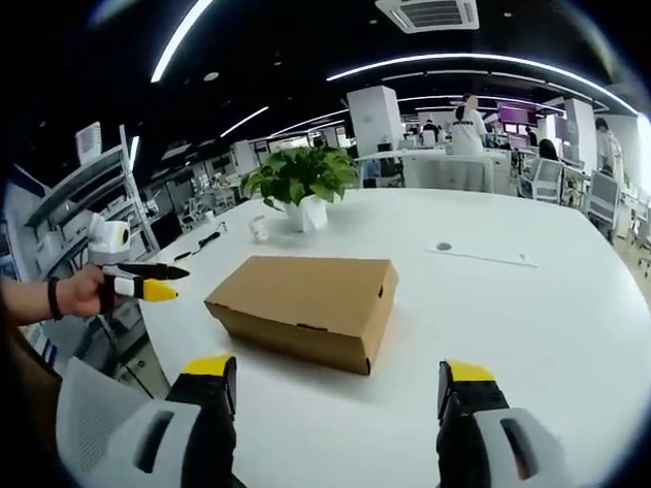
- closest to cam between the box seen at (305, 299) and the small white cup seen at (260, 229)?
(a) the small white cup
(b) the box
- (b)
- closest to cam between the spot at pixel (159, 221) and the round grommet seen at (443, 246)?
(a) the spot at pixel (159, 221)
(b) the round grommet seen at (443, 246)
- (b)
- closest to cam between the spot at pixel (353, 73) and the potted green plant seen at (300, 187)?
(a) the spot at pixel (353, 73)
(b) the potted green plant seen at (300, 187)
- (b)
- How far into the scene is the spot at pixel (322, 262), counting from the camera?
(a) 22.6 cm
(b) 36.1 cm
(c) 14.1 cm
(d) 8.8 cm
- (b)
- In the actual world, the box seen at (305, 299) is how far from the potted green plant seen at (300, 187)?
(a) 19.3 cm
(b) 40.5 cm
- (b)
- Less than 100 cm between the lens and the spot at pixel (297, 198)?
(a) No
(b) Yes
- (b)
